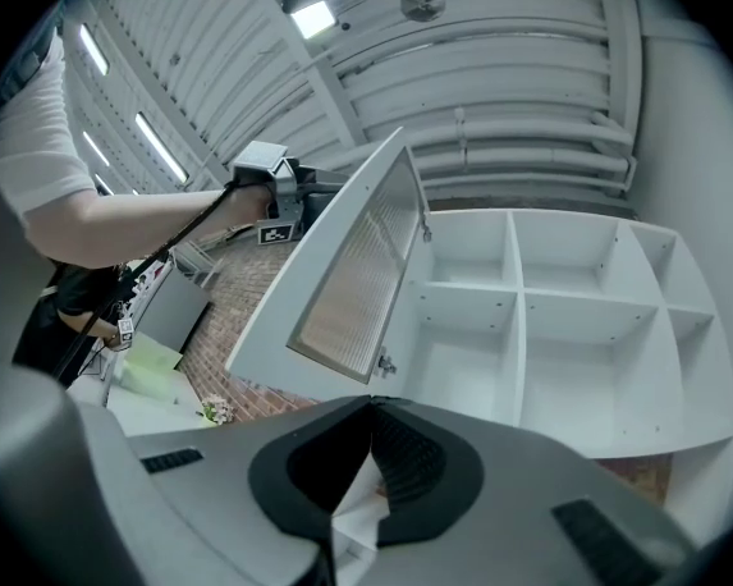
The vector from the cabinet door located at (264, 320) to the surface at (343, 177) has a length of 0.257 m.
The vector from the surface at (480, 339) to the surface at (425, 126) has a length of 1.474 m.
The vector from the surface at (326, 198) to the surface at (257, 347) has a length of 0.244 m.
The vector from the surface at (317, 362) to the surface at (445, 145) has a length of 1.303 m.
